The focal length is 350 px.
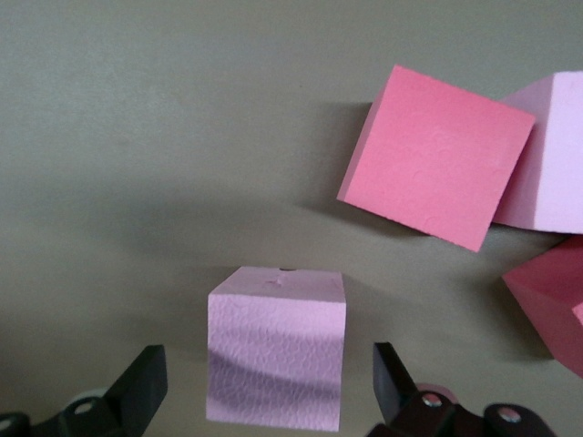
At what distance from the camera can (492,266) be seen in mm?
199

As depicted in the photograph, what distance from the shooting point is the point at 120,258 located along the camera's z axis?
22.0cm

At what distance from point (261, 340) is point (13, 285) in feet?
0.608

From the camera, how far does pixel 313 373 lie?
0.152 m

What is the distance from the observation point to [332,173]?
0.204 metres

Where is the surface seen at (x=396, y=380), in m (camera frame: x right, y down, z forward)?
(0.035, 0.054, 0.118)

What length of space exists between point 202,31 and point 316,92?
76 millimetres

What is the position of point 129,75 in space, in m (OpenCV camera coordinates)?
(-0.098, -0.087, 0.210)

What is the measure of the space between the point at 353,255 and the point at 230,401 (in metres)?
0.101

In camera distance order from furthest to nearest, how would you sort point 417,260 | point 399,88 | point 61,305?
point 61,305 > point 417,260 > point 399,88

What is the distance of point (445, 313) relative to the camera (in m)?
0.205

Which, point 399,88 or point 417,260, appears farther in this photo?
point 417,260

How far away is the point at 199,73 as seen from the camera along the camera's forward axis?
206 mm

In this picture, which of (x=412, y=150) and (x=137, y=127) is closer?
(x=412, y=150)

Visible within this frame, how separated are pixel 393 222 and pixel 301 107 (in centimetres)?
8.5

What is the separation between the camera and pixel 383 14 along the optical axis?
0.637 ft

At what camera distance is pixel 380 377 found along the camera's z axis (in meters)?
0.136

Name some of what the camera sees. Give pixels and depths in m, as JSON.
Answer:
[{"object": "pale pink block", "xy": [275, 345], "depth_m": 0.152}]
